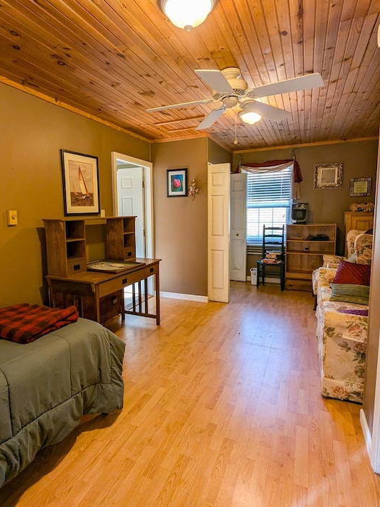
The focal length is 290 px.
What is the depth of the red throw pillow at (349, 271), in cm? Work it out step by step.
Edge pixels: (336, 272), (370, 274)
Physical size ≈ 33.2 cm
Size in pixels = sqrt((370 - 336)^2 + (274 - 272)^2) = 34 px
Distance = focal length * physical size / size in pixels = 290 * 33.2 / 34 = 283.2 cm
